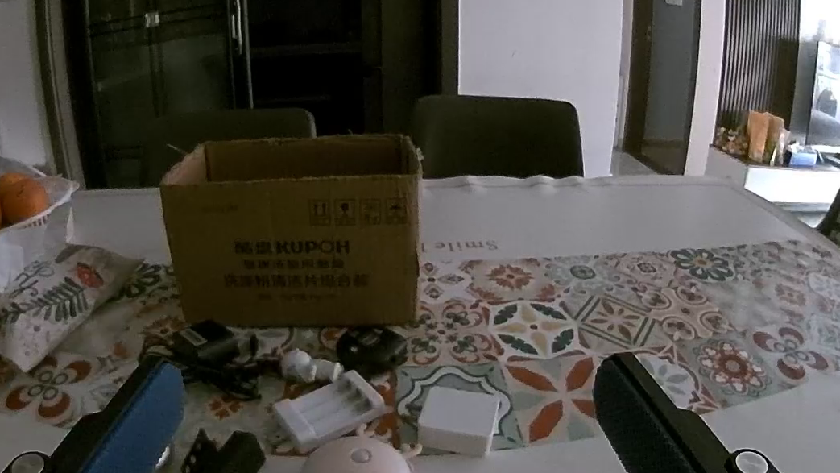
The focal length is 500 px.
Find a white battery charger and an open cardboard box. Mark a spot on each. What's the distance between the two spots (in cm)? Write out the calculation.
White battery charger: pixel (329, 411), depth ≈ 35.7 cm
Open cardboard box: pixel (295, 238), depth ≈ 42.3 cm
Gap across the image ≈ 13.4 cm
Depth gap = 42.3 - 35.7 = 6.6 cm
Distance = √(gap across the image² + depth gap²) = √(13.4² + 6.6²) = 14.9 cm
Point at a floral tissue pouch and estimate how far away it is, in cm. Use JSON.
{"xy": [46, 298], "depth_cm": 40.9}
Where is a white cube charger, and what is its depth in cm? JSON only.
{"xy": [458, 419], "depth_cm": 32.7}
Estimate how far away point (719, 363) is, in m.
0.380
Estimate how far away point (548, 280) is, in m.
0.542
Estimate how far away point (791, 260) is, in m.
0.545
